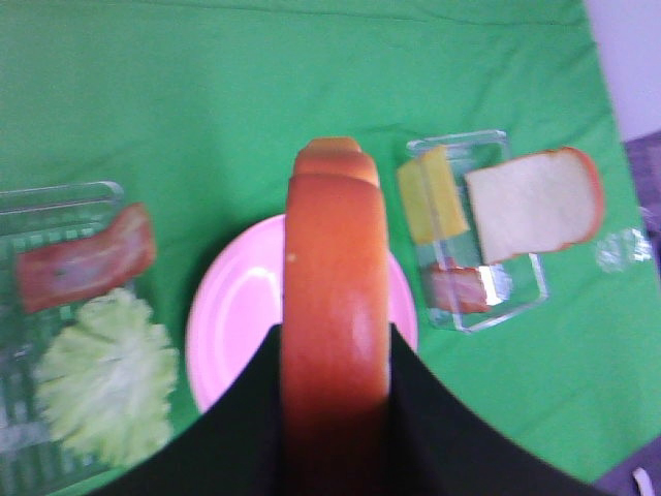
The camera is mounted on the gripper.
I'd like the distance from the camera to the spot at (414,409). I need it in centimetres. 8.0 cm or so.
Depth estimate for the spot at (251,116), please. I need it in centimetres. 46.8 cm, roughly.
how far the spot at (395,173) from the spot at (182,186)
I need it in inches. Roughly 8.9 in in a straight line.
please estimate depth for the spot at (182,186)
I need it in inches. It's roughly 16.6 in from the lens.
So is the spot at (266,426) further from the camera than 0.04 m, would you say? Yes
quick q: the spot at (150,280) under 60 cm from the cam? Yes
